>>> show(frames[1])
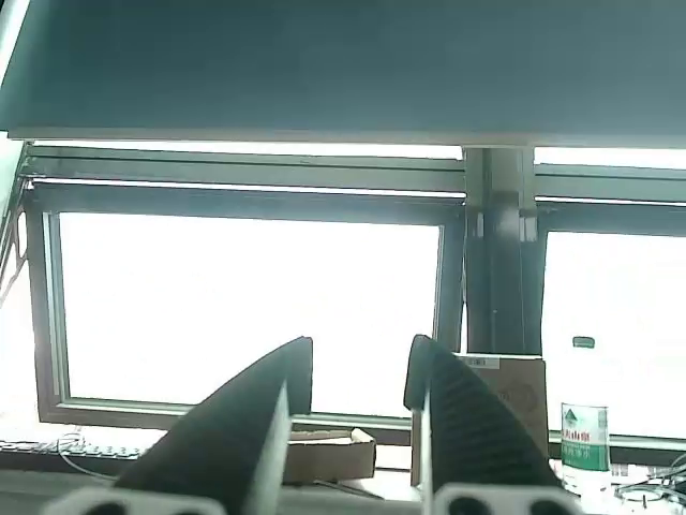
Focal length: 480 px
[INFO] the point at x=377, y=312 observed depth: 0.956 m.
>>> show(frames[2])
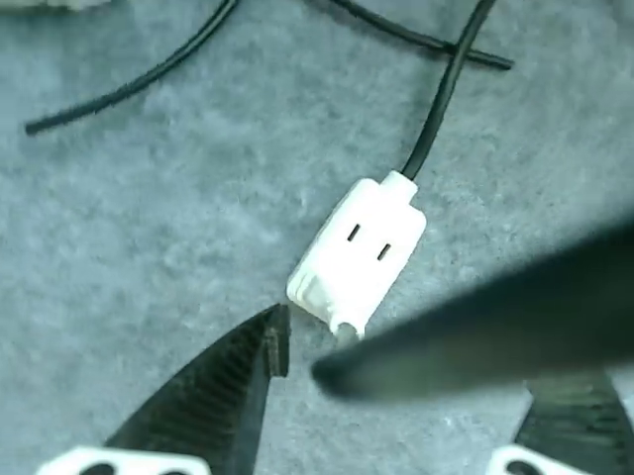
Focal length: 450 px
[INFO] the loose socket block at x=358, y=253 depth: 0.155 m.
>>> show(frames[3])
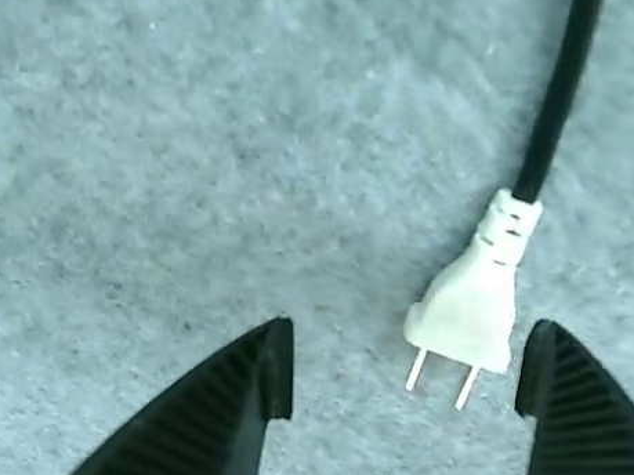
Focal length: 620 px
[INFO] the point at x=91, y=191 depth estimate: 0.156 m.
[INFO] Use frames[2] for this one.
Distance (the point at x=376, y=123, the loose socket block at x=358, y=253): 0.051 m.
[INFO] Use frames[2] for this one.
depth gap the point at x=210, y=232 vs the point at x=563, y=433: 0.085 m.
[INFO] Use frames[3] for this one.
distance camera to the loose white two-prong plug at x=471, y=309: 0.146 m.
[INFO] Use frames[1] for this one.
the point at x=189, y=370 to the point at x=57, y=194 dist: 0.452 m.
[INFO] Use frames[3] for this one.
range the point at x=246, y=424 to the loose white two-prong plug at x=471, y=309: 0.066 m.
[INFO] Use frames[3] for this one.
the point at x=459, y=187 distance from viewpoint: 0.136 m.
